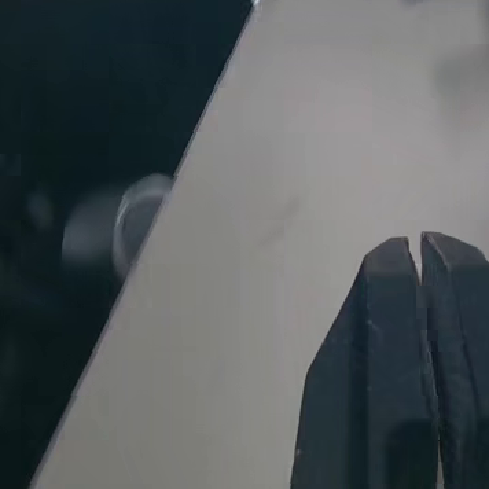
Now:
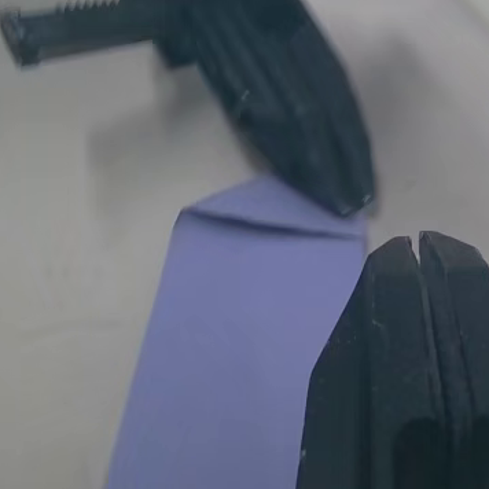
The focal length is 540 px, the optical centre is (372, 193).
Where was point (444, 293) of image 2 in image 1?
on the gripper
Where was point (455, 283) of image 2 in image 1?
on the gripper
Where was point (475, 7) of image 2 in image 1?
out of view
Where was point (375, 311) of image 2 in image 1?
on the gripper
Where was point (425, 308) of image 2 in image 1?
on the gripper
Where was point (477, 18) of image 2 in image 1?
out of view
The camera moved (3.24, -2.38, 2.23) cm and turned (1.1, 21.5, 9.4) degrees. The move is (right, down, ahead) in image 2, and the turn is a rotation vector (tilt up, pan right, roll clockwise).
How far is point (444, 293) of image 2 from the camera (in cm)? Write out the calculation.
Match in image 1: it moves with the camera, so can't triangulate
Depth ≈ 7.2 cm
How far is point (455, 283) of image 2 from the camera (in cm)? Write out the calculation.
Match in image 1: it moves with the camera, so can't triangulate
Depth ≈ 7.3 cm
